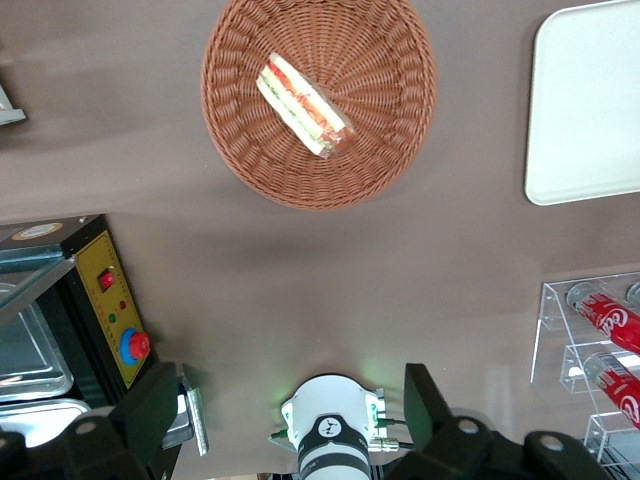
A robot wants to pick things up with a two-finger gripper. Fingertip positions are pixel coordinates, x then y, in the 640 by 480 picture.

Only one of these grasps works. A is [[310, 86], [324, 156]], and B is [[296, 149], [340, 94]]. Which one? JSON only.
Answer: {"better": "B", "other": "slips"}

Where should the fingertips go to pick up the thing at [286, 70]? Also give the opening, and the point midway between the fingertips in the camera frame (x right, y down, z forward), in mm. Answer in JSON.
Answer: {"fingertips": [[287, 134], [329, 91]], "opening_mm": 69, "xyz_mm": [-17, -154, 451]}

